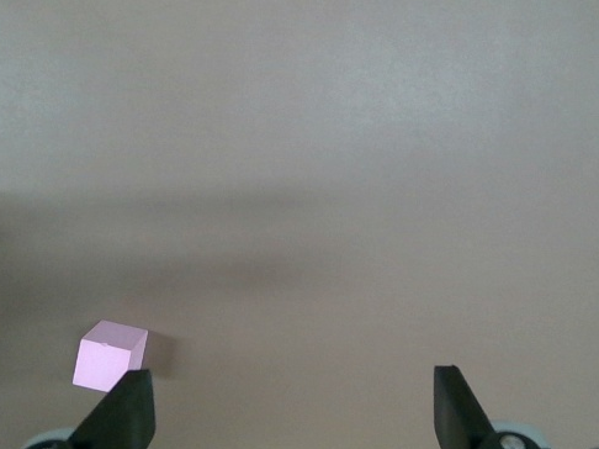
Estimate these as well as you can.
breadth of the pink block at 111,348: 0.07m
depth at the pink block at 111,348: 0.56m
